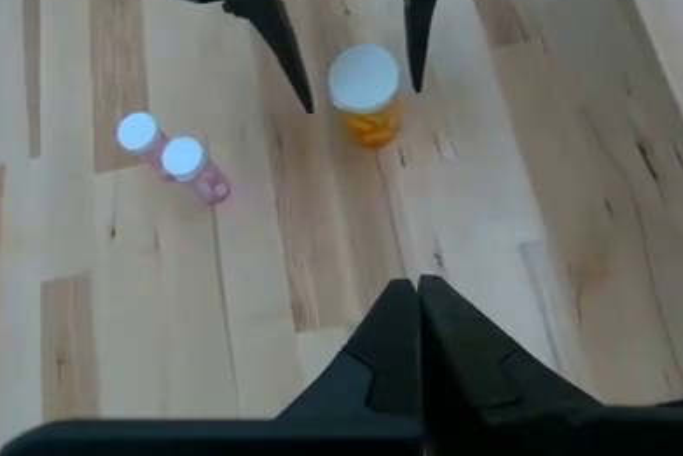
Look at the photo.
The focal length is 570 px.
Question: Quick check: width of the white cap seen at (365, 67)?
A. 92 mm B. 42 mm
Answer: B. 42 mm

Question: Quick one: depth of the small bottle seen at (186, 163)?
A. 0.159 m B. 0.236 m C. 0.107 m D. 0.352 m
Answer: D. 0.352 m

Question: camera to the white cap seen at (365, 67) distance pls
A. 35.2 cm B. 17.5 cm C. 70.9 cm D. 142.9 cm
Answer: A. 35.2 cm

